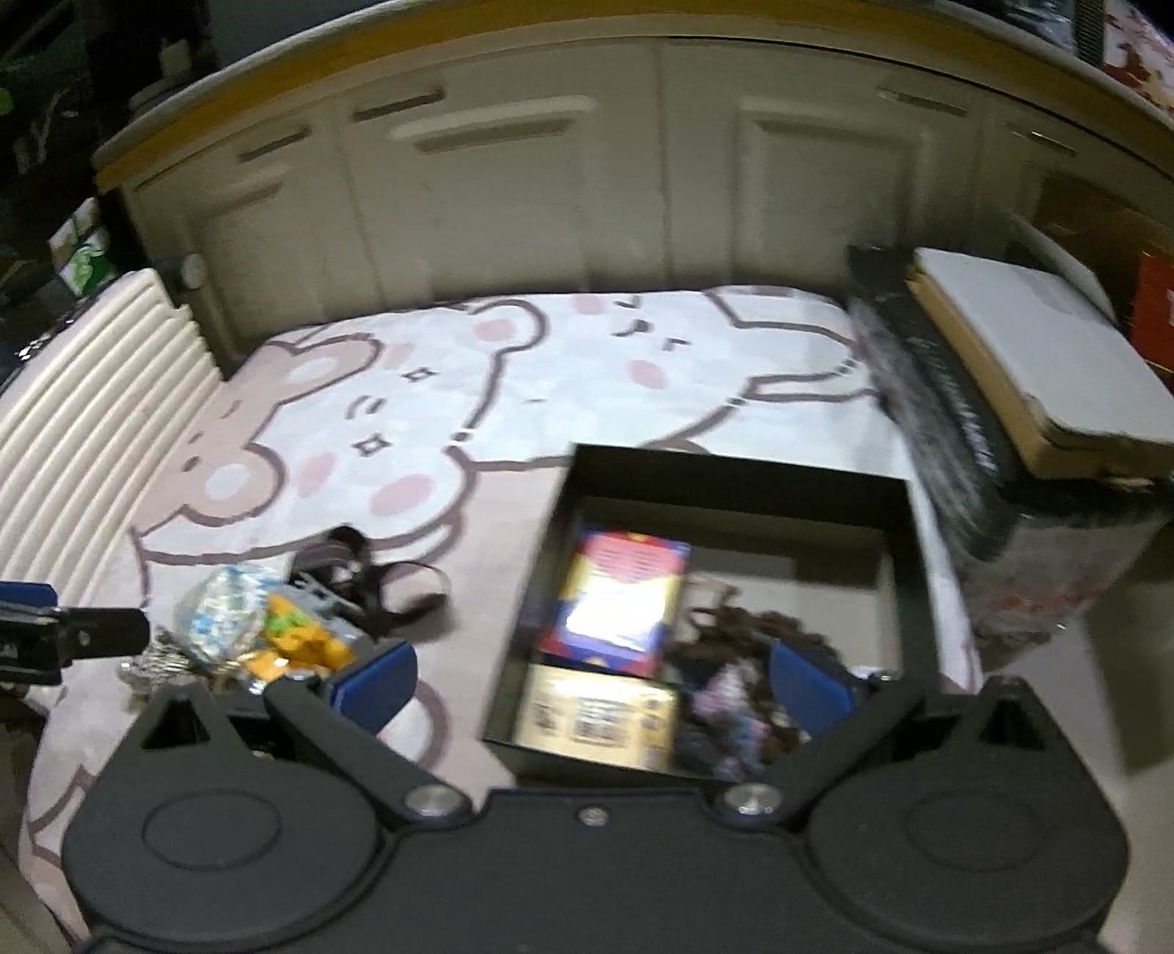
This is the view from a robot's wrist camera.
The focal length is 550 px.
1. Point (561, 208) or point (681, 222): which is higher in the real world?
Point (561, 208).
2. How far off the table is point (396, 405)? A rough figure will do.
0 in.
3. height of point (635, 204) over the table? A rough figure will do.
4 in.
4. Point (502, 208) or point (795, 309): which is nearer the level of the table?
Point (795, 309).
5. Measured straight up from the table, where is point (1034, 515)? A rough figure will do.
2 in.
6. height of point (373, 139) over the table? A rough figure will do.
8 in.
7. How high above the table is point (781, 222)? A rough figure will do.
3 in.
